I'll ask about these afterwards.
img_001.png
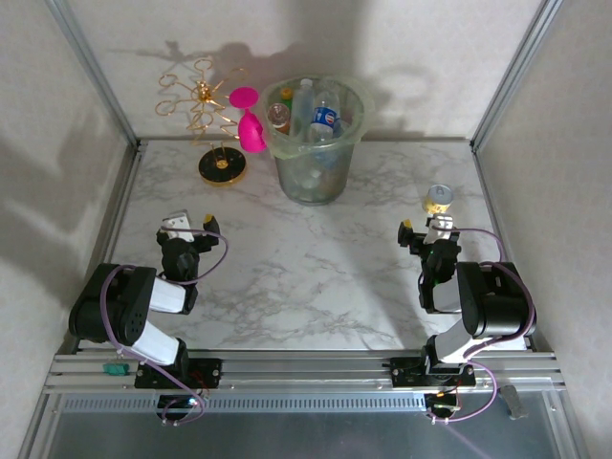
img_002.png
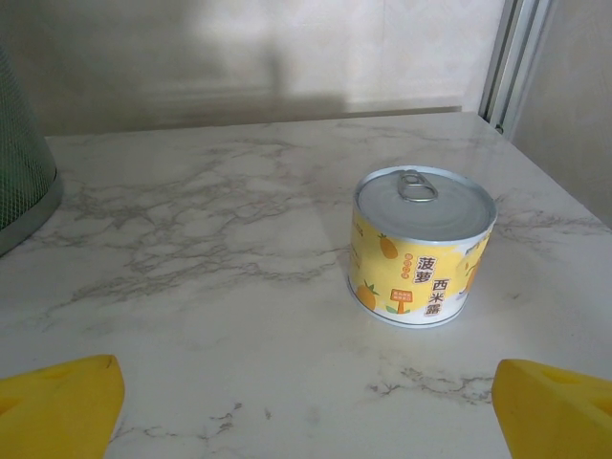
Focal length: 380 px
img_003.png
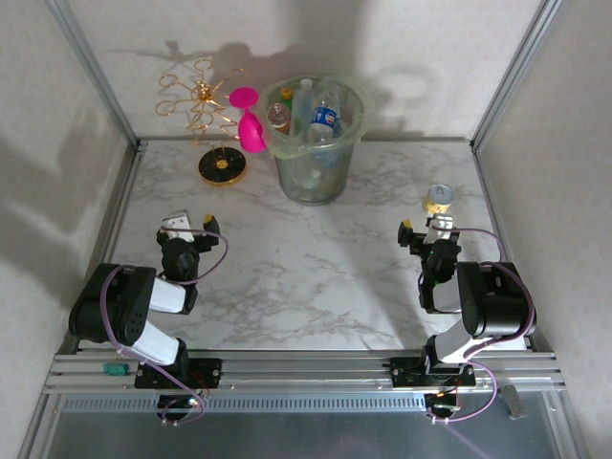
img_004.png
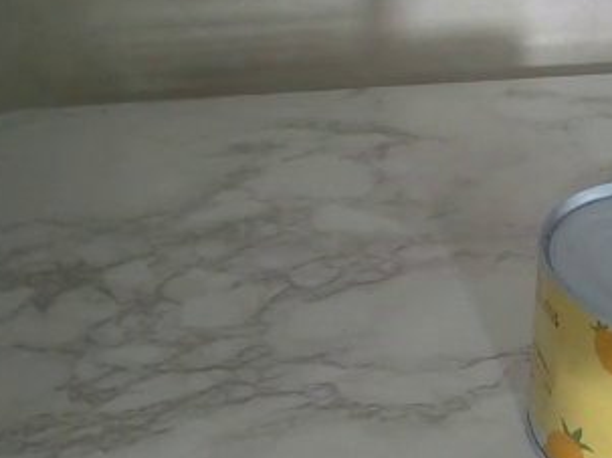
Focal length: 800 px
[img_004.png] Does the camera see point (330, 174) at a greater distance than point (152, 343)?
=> yes
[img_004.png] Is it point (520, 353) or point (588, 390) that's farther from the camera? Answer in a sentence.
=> Point (520, 353) sits farther back.
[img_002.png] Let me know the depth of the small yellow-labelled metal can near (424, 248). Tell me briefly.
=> Looks like 7.0 inches.
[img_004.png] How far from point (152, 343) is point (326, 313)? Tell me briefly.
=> Looks like 2.4 inches.
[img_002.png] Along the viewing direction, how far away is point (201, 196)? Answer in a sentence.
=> It's roughly 12.8 inches from the lens.
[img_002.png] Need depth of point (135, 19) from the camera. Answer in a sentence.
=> The depth is 15.6 inches.
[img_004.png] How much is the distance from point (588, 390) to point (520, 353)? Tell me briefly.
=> Looks like 2.8 inches.
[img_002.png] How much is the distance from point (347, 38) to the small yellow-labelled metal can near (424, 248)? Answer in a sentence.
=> It's about 13.4 inches.
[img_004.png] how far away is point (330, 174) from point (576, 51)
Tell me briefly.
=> 7.8 inches or so.
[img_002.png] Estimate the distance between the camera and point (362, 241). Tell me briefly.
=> Roughly 8.0 inches from the viewpoint.
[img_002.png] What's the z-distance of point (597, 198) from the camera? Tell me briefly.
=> 14.2 inches.
